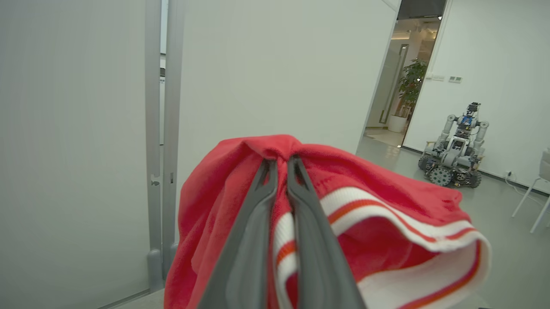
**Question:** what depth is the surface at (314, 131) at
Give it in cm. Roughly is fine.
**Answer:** About 94 cm.

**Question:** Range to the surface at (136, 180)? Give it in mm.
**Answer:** Roughly 566 mm.

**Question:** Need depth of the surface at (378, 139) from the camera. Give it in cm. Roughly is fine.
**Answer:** The surface at (378, 139) sits about 409 cm away.

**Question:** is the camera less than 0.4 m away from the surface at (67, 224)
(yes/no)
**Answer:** No.

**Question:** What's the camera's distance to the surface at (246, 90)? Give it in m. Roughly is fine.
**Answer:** 0.67 m or so.

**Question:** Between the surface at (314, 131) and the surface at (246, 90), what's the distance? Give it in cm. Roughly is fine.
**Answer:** My estimate is 40 cm.

